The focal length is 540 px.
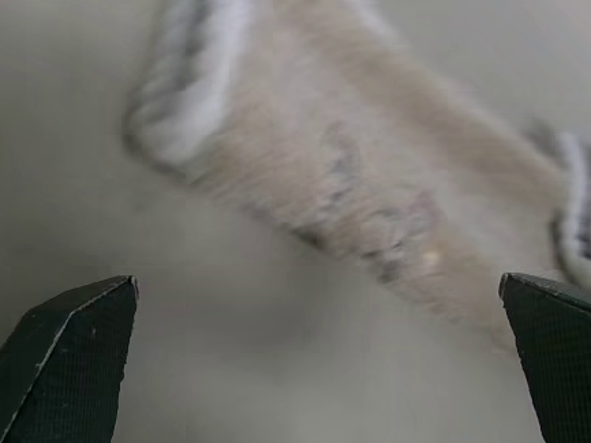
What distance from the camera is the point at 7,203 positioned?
3.41 inches

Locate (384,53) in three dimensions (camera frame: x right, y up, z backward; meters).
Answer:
(0.031, 0.059, -0.193)

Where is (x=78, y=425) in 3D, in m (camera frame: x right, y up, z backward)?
(-0.029, -0.028, -0.070)

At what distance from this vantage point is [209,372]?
99 millimetres

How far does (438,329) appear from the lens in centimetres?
15.2

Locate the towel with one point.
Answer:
[382, 177]

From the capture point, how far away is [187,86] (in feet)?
0.40

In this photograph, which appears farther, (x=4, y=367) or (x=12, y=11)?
(x=12, y=11)

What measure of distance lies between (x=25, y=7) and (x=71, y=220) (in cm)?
4.6

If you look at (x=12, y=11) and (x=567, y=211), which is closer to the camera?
(x=12, y=11)

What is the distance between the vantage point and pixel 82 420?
2.80 inches

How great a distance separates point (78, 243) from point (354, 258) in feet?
0.23

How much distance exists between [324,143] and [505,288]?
0.06m

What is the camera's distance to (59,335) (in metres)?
0.07

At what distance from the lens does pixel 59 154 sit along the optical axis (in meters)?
0.10

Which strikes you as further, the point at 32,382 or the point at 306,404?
the point at 306,404

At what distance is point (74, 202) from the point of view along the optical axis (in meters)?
0.10

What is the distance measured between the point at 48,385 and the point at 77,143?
0.05 meters
